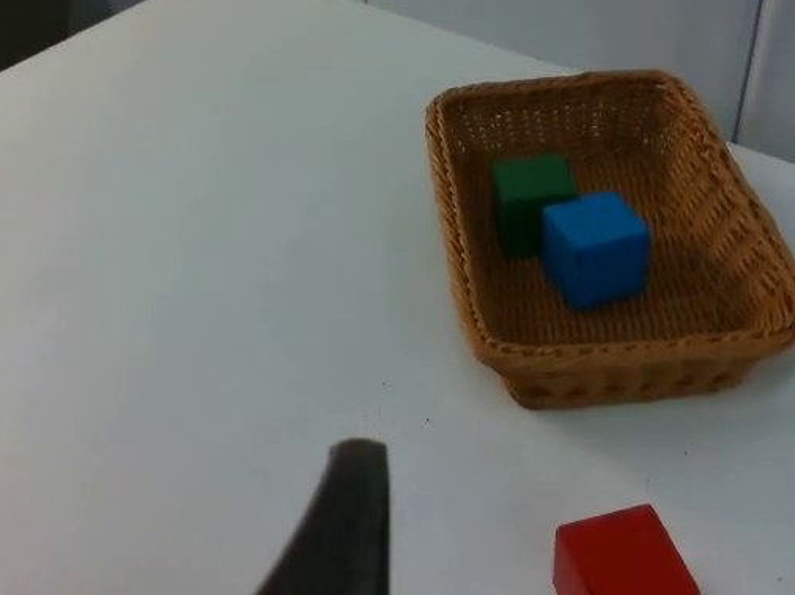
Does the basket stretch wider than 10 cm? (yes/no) Yes.
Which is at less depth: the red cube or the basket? red cube
